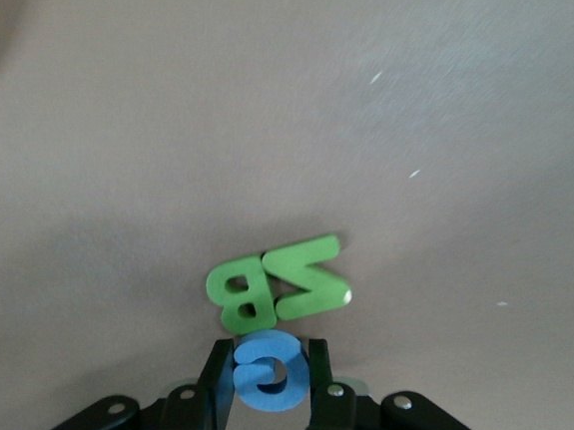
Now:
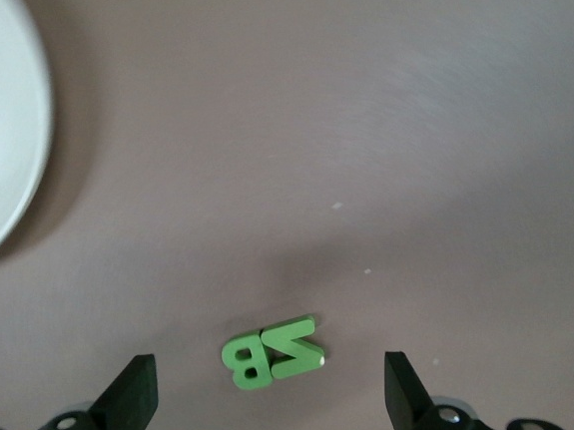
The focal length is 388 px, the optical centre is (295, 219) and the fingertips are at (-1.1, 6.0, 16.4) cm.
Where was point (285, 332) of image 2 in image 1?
[296, 254]
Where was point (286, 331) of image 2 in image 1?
[298, 253]
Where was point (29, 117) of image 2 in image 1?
out of view
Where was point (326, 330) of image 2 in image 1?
[354, 256]
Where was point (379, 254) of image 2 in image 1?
[432, 151]
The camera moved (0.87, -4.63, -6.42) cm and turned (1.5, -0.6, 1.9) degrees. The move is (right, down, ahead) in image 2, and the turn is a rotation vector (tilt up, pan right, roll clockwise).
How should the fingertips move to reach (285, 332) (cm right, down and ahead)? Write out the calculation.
In image 1: (296, 254)
Lens distortion: small
Corrected for the turn = (296, 254) rotated by (-1.5, 0.6, -1.9) degrees = (301, 264)
Shift in y = 264 - 332 = -68 px
Pixels from centre = 264 - 219 = 45 px
Depth = (focal length · move down - pixels from centre · move ahead) / shift = (388 · (-4.63) - 45 · (-6.42)) / (-68) = (-1796.44 - (-288.9)) / (-68) = -1507.54 / (-68) = 22.2 cm
Right of the camera = (x - centre x) · depth / focal length = (285 - 295) · 22.2 / 388 = -0.6 cm
Down from the camera = (y - centre y) · depth / focal length = (332 - 219) · 22.2 / 388 = 6.5 cm
Offset = (right, down, depth) - fingertips = (-0.6, 6.5, 22.2) - (-1.1, 6.0, 16.4) = (0.5, 0.5, 5.8) cm
Between the fingers? no
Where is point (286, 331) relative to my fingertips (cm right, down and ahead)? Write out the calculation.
In image 1: (298, 253)
Lens distortion: small
Corrected for the turn = (298, 253) rotated by (-1.5, 0.6, -1.9) degrees = (303, 263)
Shift in y = 263 - 331 = -68 px
Pixels from centre = 263 - 219 = 44 px
Depth = (focal length · move down - pixels from centre · move ahead) / shift = (388 · (-4.63) - 44 · (-6.42)) / (-68) = (-1796.44 - (-282.48)) / (-68) = -1513.96 / (-68) = 22.3 cm
Right of the camera = (x - centre x) · depth / focal length = (286 - 295) · 22.3 / 388 = -0.5 cm
Down from the camera = (y - centre y) · depth / focal length = (331 - 219) · 22.3 / 388 = 6.4 cm
Offset = (right, down, depth) - fingertips = (-0.5, 6.4, 22.3) - (-1.1, 6.0, 16.4) = (0.6, 0.4, 5.9) cm
Between the fingers? no
